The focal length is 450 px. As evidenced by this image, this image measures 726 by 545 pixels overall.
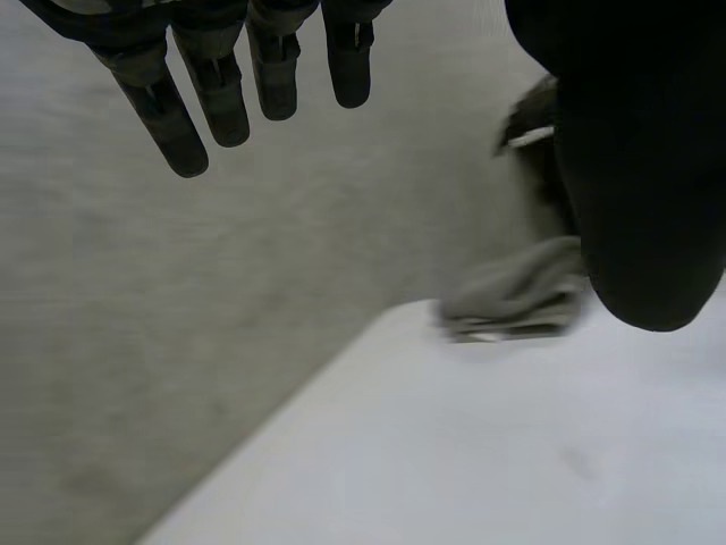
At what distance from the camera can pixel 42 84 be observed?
587mm

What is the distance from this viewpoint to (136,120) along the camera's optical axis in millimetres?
665

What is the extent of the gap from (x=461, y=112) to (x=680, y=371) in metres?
1.107

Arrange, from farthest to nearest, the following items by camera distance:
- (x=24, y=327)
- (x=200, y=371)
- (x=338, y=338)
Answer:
(x=338, y=338) > (x=200, y=371) > (x=24, y=327)

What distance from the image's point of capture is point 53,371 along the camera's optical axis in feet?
1.766

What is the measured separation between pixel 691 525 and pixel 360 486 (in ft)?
0.960

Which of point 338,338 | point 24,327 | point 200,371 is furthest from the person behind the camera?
point 338,338

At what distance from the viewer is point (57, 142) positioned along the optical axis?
58.6 centimetres

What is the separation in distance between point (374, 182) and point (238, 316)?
18.28 inches

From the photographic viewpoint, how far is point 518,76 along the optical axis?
171.1 cm

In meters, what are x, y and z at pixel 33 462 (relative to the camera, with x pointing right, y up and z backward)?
(-0.381, -0.215, -0.509)

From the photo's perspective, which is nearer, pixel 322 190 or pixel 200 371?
pixel 200 371

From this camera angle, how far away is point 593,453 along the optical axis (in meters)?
0.369

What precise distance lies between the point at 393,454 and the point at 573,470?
197 millimetres

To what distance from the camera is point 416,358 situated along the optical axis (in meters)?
0.702

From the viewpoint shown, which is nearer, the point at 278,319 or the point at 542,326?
the point at 542,326

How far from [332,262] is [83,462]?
1.680ft

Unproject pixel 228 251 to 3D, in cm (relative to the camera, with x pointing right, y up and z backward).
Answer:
(-22.2, 4.1, -73.0)

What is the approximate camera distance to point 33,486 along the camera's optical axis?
0.505m

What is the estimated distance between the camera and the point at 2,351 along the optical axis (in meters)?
0.508

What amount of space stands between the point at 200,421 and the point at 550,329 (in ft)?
1.659

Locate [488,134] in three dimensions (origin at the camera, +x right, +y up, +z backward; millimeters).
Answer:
(404, 461, -1445)
